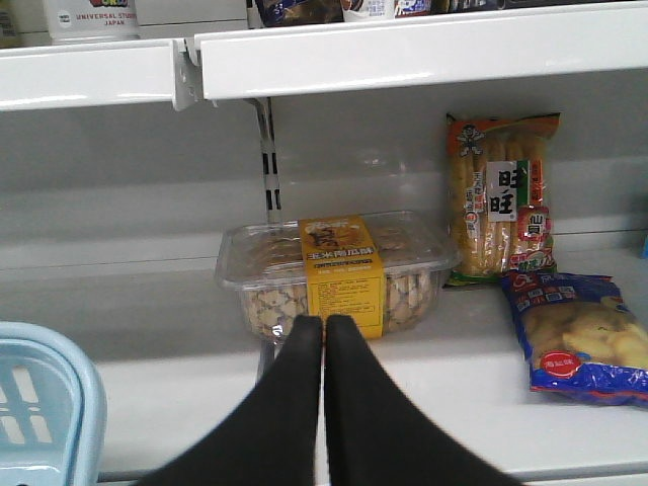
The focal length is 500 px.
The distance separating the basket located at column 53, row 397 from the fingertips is 23.8 cm.
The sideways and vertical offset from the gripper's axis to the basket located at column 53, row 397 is 15.5 cm to the left and 12.2 cm down.
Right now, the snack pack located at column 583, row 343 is 37.0 cm from the gripper tips.
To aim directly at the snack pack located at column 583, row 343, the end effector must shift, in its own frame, down.
